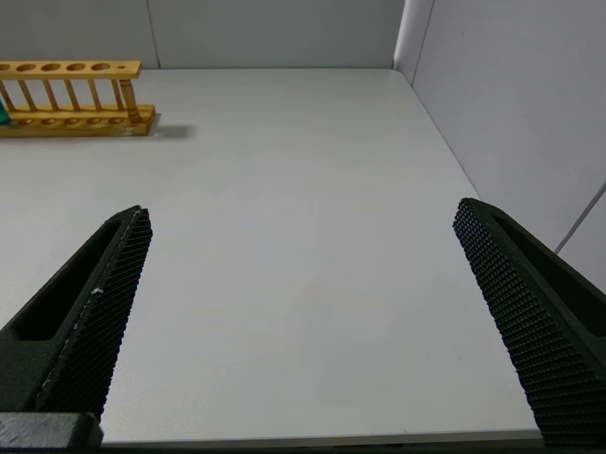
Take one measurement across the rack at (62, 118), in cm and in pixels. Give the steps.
True size ≈ 9.4 cm
Edge pixels: (9, 61), (10, 137)
Size in pixels = √((10 - 9)² + (137 - 61)²) = 76 px
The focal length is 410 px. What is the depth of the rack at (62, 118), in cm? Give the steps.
Depth = focal length × true size / size in pixels = 410 × 9.4 / 76 = 50.7 cm
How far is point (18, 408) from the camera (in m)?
0.057
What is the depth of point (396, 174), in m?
0.525
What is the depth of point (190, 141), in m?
0.564
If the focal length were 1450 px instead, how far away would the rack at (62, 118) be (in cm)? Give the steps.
Depth = focal length × true size / size in pixels = 1450 × 9.4 / 76 = 179.3 cm
